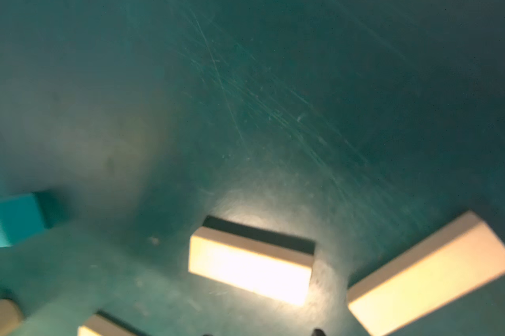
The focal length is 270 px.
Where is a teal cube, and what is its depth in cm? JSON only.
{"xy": [6, 221], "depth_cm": 19.2}
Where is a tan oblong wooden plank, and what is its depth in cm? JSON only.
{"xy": [463, 256], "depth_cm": 12.4}
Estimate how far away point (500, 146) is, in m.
0.121
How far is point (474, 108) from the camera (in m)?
0.120
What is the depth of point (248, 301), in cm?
18.2
